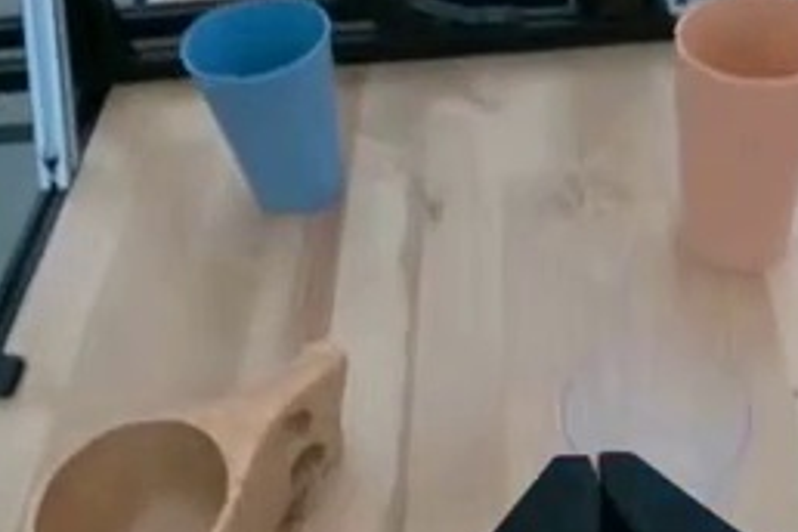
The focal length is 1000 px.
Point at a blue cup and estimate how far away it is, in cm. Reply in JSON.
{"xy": [258, 41], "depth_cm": 56.5}
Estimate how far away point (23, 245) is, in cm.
60.3
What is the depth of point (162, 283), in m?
0.571
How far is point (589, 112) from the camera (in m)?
0.637
